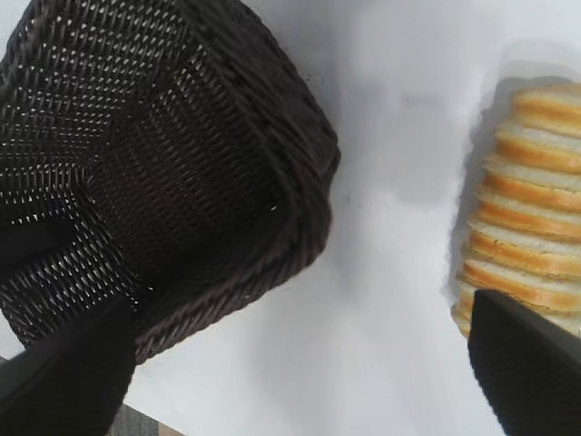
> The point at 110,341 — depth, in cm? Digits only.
10.7
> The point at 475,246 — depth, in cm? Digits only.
29.4
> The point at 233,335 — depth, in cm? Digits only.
41.3
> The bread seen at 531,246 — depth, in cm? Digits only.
26.5
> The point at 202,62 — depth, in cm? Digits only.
38.4
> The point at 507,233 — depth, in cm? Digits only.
27.3
